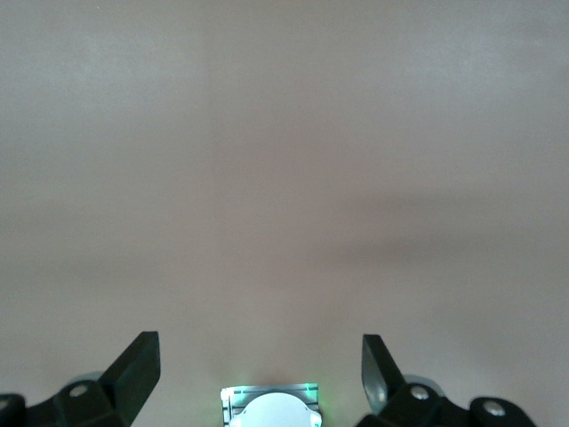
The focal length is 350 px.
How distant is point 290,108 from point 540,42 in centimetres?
40.7

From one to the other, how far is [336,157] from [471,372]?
0.537 metres

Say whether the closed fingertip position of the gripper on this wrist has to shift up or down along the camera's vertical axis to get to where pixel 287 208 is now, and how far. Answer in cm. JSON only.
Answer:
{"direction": "up", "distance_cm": 7.0}

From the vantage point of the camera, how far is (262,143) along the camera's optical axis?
558 millimetres

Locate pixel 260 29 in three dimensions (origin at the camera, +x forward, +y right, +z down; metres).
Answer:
(0.511, -0.040, -0.276)

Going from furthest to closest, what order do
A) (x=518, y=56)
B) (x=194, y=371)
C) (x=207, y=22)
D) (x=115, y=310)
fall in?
(x=194, y=371)
(x=115, y=310)
(x=518, y=56)
(x=207, y=22)

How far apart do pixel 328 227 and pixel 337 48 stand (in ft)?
0.943

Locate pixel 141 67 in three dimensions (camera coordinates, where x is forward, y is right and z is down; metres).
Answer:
(0.517, -0.219, -0.223)

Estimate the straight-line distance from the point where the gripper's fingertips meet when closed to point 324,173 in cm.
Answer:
43.8

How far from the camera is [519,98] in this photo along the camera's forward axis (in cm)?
55.7

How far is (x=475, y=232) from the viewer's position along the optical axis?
0.621m

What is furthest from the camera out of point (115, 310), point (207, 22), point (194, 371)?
point (194, 371)

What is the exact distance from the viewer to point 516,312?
673mm

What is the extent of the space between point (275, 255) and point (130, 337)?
1.045ft

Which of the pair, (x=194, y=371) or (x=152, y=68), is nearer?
(x=152, y=68)

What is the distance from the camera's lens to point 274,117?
0.547m

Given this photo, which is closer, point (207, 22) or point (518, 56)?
point (207, 22)

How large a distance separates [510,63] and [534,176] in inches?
7.79

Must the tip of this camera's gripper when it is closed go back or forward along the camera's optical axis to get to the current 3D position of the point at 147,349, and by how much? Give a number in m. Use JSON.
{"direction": "back", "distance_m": 0.029}

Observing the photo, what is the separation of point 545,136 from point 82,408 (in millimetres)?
716

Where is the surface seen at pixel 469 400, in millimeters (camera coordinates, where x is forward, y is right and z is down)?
(728, 391, 397)

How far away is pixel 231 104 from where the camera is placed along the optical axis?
1.765 feet

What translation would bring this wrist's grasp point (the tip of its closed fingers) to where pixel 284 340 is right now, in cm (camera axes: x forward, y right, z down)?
(49.9, 0.6, 18.2)

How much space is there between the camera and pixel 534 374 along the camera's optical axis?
720mm

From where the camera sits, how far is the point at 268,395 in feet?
2.227

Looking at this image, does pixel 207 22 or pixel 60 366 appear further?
pixel 60 366

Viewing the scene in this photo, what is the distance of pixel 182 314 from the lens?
63.6 centimetres
